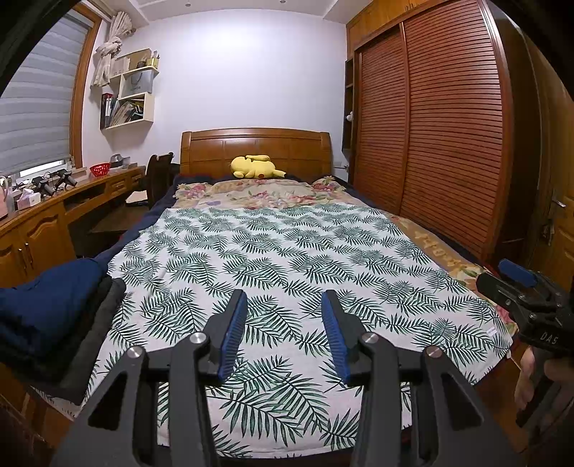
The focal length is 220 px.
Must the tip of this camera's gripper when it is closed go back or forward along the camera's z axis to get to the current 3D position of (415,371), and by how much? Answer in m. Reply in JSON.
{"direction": "back", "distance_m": 0.067}

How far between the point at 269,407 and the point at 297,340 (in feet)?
0.540

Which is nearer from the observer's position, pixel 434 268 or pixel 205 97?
pixel 434 268

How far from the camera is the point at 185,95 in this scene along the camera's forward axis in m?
1.652

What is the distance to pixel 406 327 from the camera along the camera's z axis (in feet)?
1.379

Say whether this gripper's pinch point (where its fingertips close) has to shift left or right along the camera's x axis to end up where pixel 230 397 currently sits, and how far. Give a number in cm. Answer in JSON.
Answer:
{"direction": "left", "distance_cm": 8.4}

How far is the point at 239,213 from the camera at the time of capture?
1.159 meters

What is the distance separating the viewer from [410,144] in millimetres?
1065

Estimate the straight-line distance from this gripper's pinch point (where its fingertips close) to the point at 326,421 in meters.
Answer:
0.260

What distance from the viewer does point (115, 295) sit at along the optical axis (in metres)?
0.412

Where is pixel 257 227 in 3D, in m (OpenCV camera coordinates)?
(-0.122, -0.049, 0.970)

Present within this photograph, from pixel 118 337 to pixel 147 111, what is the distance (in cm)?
205.1

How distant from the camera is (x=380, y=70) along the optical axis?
1171 mm

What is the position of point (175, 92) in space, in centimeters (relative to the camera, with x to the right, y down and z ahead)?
(-107.3, -143.8, 161.1)

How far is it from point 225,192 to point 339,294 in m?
1.282

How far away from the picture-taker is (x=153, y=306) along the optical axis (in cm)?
45.6

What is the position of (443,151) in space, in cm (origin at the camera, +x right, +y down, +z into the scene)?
(78.3, -43.4, 82.3)

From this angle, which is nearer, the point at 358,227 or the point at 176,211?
the point at 358,227

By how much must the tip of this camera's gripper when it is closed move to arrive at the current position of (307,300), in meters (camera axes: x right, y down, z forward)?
(0.055, 0.119, 0.407)

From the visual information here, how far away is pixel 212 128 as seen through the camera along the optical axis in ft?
6.094

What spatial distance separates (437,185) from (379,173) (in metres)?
0.575

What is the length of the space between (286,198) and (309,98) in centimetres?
121.7

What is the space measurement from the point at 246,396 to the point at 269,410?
0.143 ft

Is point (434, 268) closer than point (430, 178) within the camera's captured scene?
Yes

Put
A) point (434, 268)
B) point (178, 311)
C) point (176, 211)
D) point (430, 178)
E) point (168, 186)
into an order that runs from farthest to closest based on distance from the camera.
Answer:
point (168, 186)
point (176, 211)
point (430, 178)
point (434, 268)
point (178, 311)

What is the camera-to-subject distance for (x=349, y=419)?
0.236 metres

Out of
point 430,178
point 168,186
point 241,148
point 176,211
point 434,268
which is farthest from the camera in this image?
point 241,148
